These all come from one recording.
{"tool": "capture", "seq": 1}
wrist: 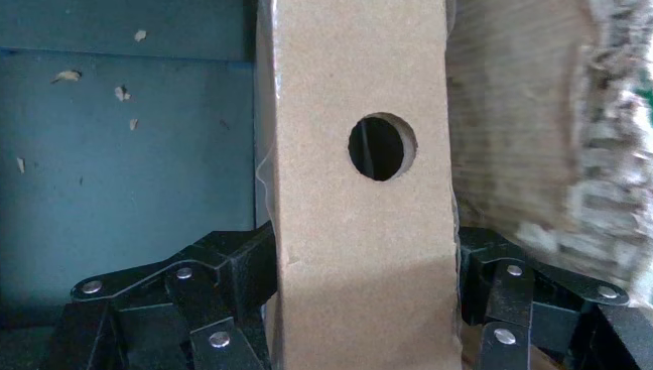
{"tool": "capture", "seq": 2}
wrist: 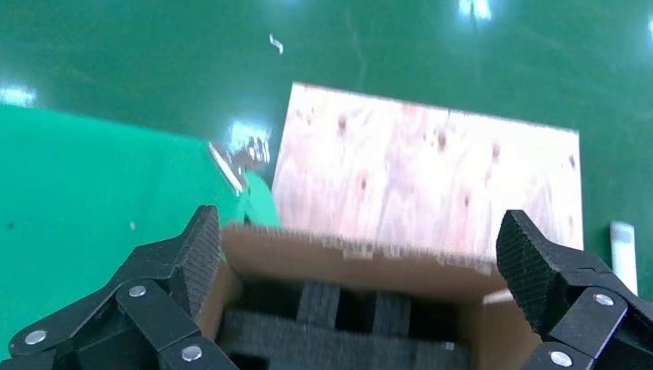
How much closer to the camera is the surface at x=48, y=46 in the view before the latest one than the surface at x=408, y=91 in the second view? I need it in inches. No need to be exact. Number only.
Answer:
13
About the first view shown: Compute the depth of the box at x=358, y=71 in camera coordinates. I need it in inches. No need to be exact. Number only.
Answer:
5
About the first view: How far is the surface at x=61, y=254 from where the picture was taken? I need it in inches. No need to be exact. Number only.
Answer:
11
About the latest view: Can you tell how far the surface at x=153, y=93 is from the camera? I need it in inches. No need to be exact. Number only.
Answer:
23
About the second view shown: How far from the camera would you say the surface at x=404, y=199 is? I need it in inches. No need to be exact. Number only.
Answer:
22
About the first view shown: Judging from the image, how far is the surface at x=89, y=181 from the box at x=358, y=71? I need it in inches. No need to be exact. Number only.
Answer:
9
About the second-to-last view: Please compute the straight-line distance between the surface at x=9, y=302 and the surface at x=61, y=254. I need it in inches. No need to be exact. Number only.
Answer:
2
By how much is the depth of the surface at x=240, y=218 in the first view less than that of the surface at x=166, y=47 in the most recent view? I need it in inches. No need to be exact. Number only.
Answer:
11
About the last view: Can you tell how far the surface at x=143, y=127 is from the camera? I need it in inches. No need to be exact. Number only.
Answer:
22
